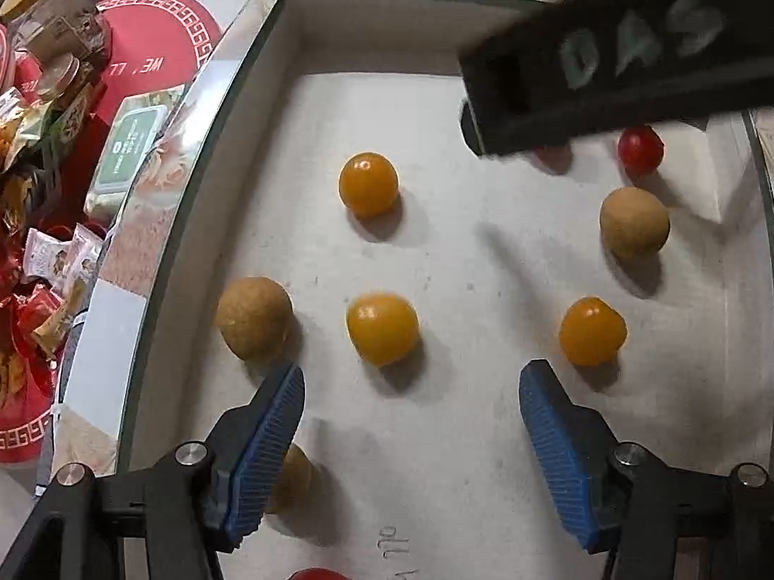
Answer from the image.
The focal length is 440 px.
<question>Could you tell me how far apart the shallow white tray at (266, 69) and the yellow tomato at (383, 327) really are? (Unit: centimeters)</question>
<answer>around 12.1 cm</answer>
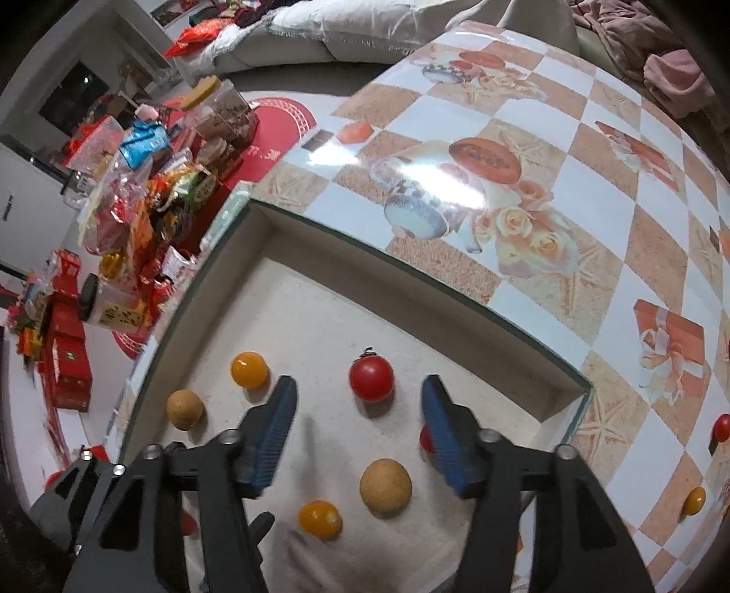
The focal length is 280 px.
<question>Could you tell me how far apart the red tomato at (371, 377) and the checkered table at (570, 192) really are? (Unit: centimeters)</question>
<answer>around 17.4 cm</answer>
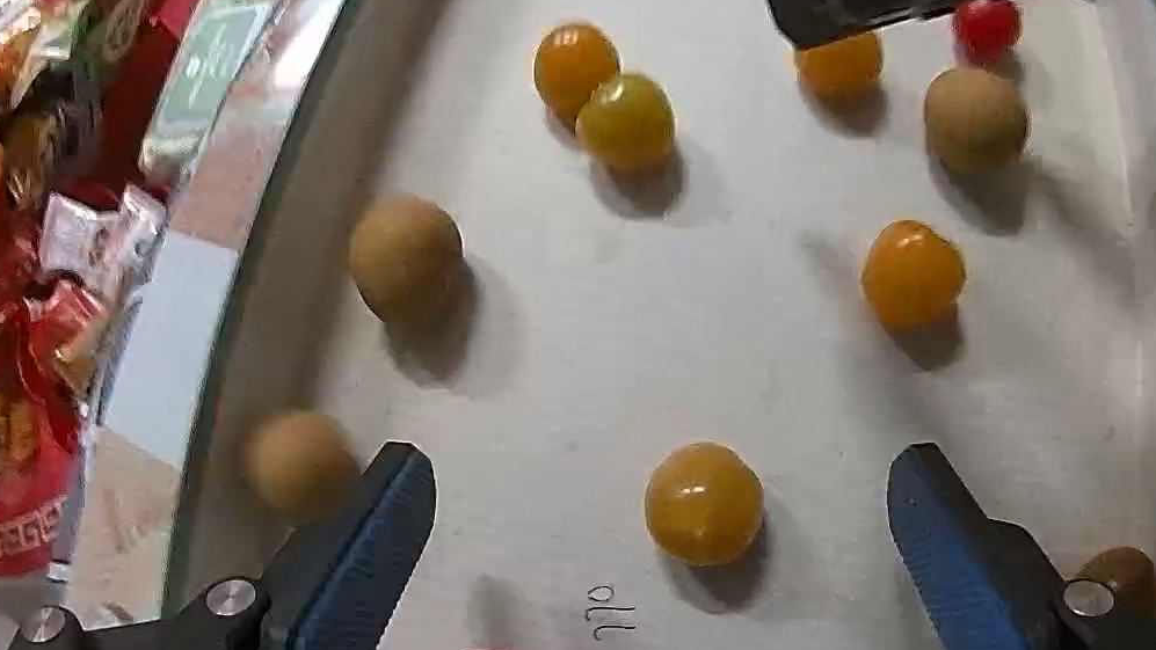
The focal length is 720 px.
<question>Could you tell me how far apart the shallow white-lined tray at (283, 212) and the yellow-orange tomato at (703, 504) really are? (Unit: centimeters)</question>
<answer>around 10.9 cm</answer>
